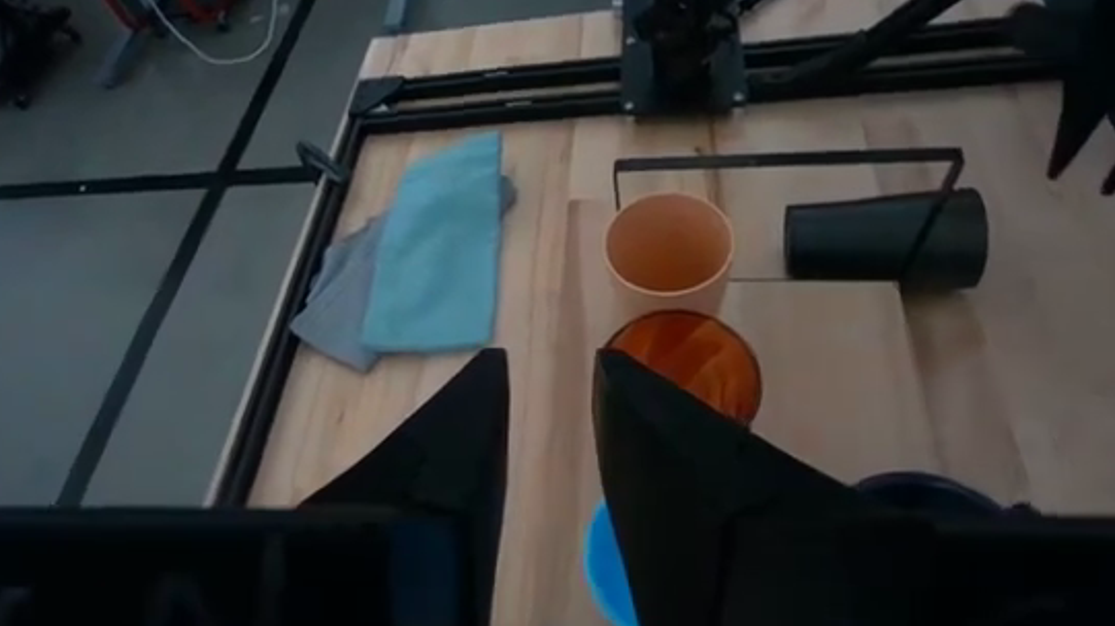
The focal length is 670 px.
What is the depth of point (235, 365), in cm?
174.6
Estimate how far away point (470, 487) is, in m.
0.064
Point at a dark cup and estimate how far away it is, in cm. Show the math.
Pixel: (848, 235)
Endpoints: (886, 196), (886, 279)
Apparent size = 279 - 196 = 83 px
True size ≈ 6.3 cm
Depth = focal length × true size / apparent size = 670 × 6.3 / 83 = 50.9 cm
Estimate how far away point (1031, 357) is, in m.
0.483
